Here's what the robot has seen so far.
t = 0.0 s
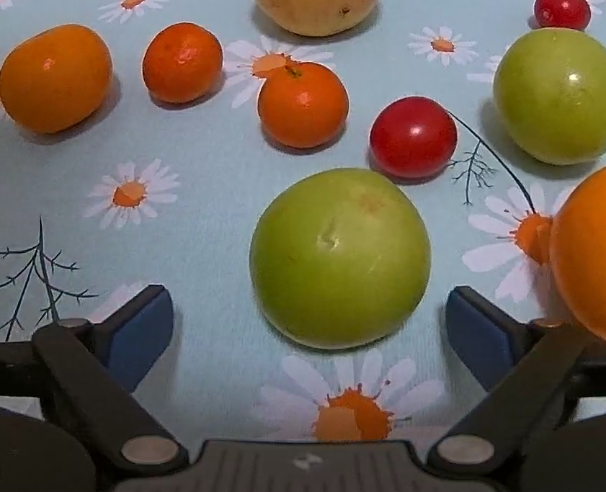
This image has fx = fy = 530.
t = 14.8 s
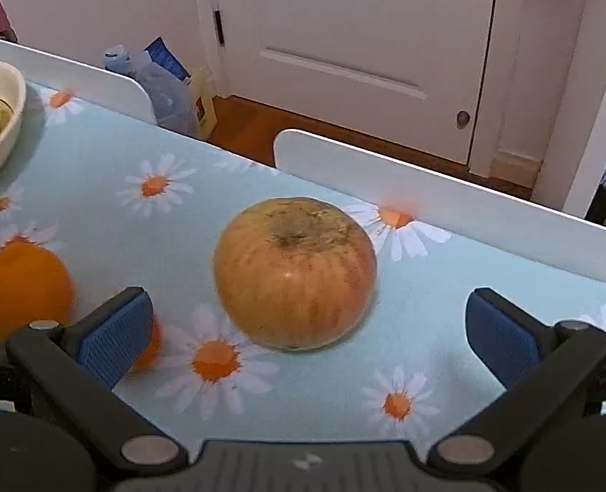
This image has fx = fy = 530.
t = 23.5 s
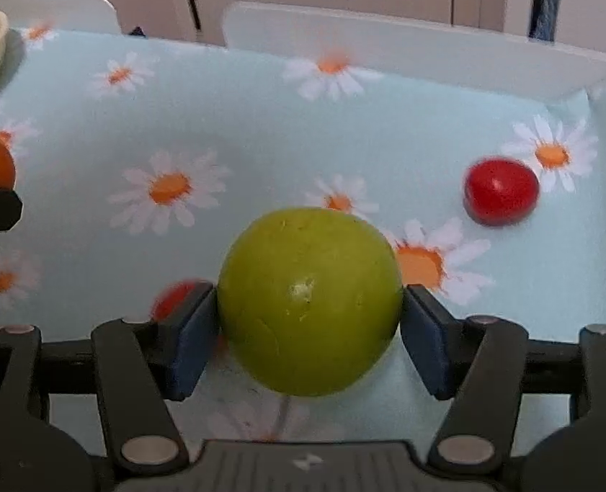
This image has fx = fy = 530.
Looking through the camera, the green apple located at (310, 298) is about 0.123 m away.
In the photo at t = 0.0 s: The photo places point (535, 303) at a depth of 0.171 m.
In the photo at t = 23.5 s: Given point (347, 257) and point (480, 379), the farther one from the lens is point (347, 257).
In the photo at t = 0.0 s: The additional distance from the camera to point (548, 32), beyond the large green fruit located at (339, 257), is 0.042 m.
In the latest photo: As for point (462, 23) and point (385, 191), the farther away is point (462, 23).
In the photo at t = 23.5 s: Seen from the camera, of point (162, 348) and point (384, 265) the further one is point (384, 265).
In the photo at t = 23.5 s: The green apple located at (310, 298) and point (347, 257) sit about 0.014 m from each other.
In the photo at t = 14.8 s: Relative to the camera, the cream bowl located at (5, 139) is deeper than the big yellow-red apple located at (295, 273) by 0.114 m.
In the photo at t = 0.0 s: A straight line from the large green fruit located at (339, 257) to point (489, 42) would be 0.189 m long.
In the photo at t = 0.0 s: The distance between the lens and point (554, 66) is 0.175 m.
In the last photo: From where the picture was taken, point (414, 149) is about 0.274 m away.
